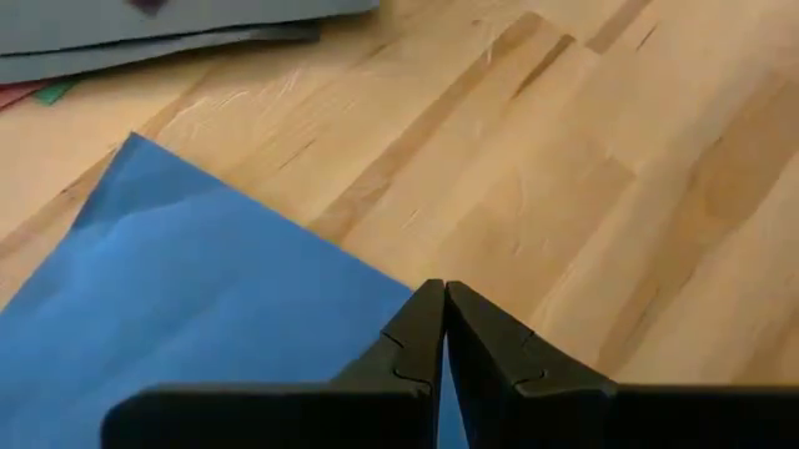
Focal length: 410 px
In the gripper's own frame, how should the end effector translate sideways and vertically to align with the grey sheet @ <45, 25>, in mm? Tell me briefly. Shift 172mm to the left and 80mm up.
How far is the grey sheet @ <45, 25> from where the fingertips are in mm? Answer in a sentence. The grey sheet @ <45, 25> is located 217mm from the end effector's fingertips.
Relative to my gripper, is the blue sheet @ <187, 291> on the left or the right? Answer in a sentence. For alignment with the blue sheet @ <187, 291>, the direction of travel is left.
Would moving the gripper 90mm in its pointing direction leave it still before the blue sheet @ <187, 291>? No
